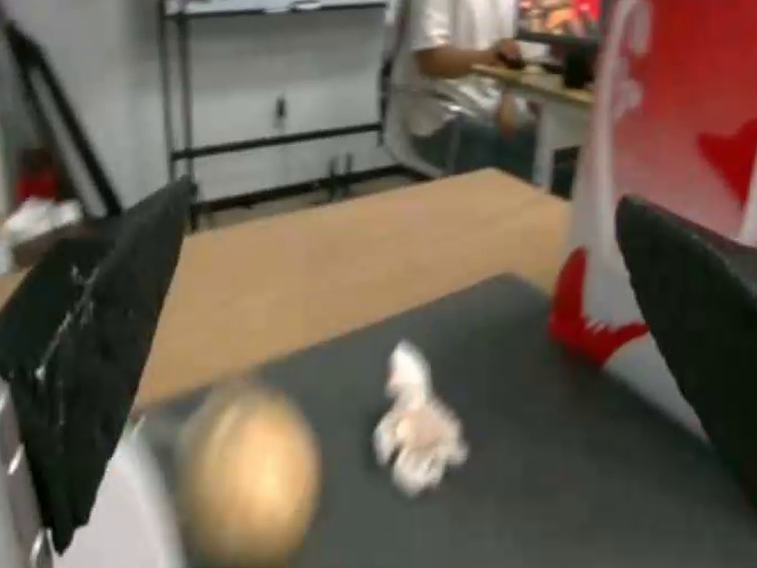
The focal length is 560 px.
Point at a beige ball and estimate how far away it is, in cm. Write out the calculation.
Position in the image: (250, 460)
Edge pixels: (179, 476), (319, 476)
Span in pixels = 319 - 179 = 140 px
Physical span ≈ 8.1 cm
Distance from the camera = focal length × physical span / span in pixels = 560 × 8.1 / 140 = 32.4 cm
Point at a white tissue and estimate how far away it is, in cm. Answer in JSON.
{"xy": [416, 431], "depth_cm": 38.4}
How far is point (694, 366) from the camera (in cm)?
9.8
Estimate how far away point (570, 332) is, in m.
0.508
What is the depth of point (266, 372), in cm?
47.4
